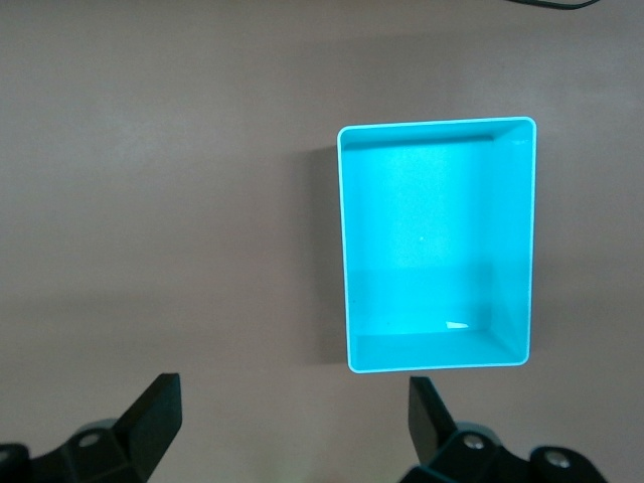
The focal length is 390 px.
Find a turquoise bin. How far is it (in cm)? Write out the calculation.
Location: (437, 193)
Endpoints: (343, 249), (532, 240)
Size in the image = sqrt((532 - 343)**2 + (249 - 240)**2) = 189 px
True size ~ 25.3 cm
Distance from the camera = focal length * true size / size in the image = 390 * 25.3 / 189 = 52.2 cm
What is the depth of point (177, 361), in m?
0.619
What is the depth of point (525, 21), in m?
0.535
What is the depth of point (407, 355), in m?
0.544
